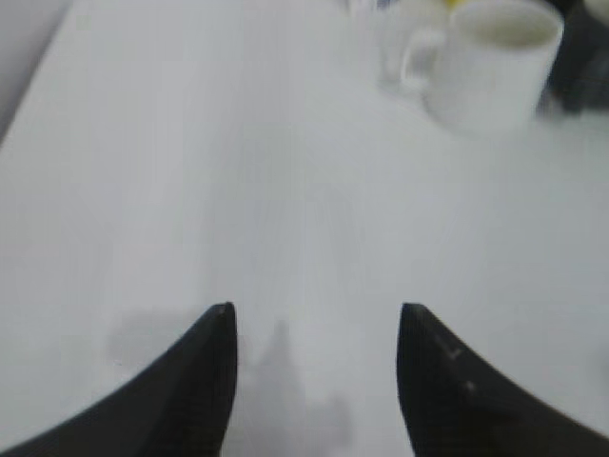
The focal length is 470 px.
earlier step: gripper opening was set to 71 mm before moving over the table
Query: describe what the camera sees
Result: A blurry view of a white tabletop with a white mug near the top right, bits of yellow and black objects beside it, and two dark gripper fingers at the bottom.
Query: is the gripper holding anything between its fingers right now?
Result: No, there's nothing between the fingers.
Query: what depth is the spot at pixel (28, 107) at
Report lengths in centimetres. Leave out the unit.
Result: 44.7
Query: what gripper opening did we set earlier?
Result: It was set to 71 mm.
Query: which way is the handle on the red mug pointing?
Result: The mug is actually white, and its handle points to the left.
Query: does the camera sit more than 100cm from the spot at pixel (382, 19)
Reply YES or NO.
Result: NO
Query: What is the depth value of the point located at (495, 59) (centimetres)? Leave out the unit.
Result: 33.5
Query: In this photo, does the spot at pixel (65, 143) lie less than 70cm from the point the shot was taken from? Reply YES or NO.
Result: YES
